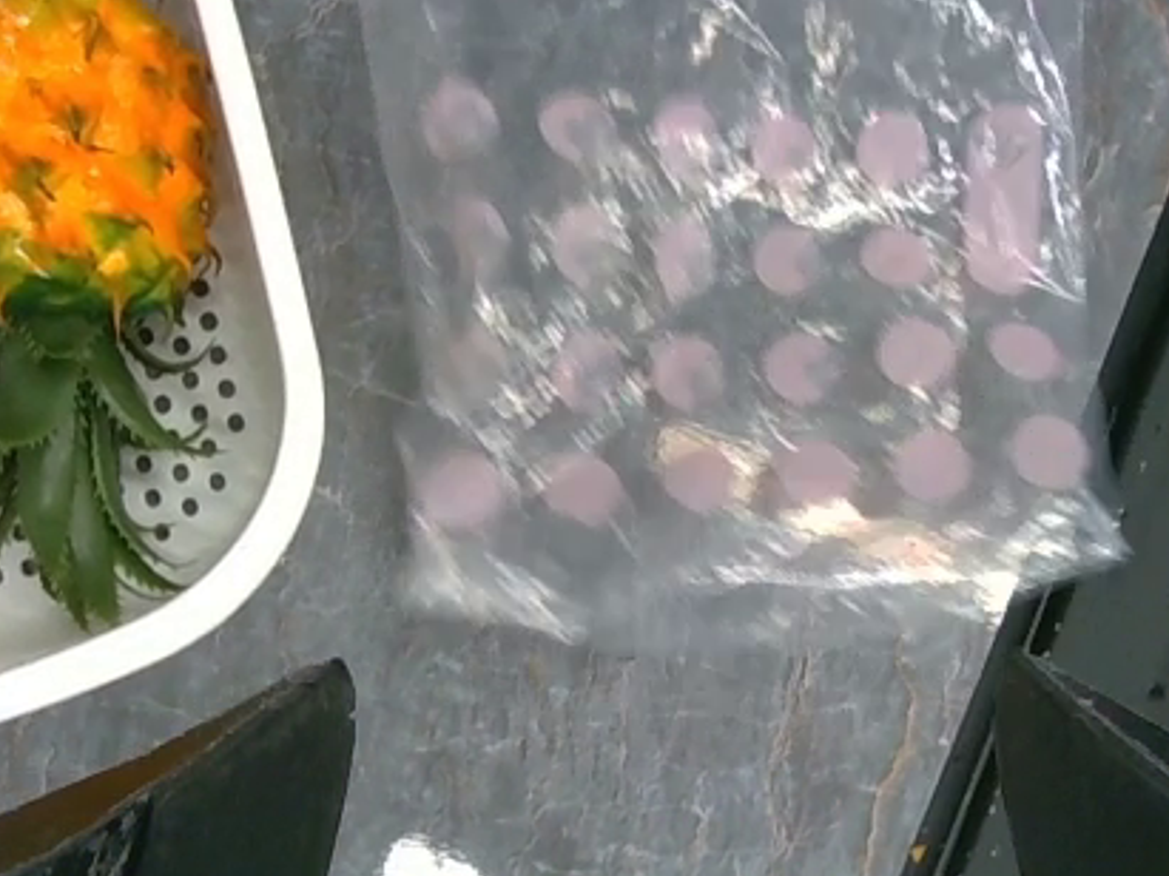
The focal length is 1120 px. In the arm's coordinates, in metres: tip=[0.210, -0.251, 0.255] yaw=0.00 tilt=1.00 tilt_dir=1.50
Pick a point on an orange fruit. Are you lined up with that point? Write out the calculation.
Orange fruit: pixel (15, 118)
Going straight down, the gripper lands at: (597, 678)
Error right in the image ≈ -0.153 m
Error up in the image ≈ 0.141 m
Image right, in the arm's axes = (cos(yaw), sin(yaw)) = (cos(0.00), sin(0.00)) = (1.000, 0.000)
Image up, in the arm's axes = (-sin(yaw), cos(yaw)) = (0.000, 1.000)
Move = error right · image right + error up · image up = -0.153 · (1.000, 0.000) + 0.141 · (0.000, 1.000) = (-0.153, 0.141) m
New position = tip + move = (0.210, -0.251) + (-0.153, 0.141) = (0.057, -0.110) m
Distance to move = √((-0.153)² + 0.141²) = 0.208 m
Lined up (within 0.02 m)? 0.208 ≥ 0.02, so no
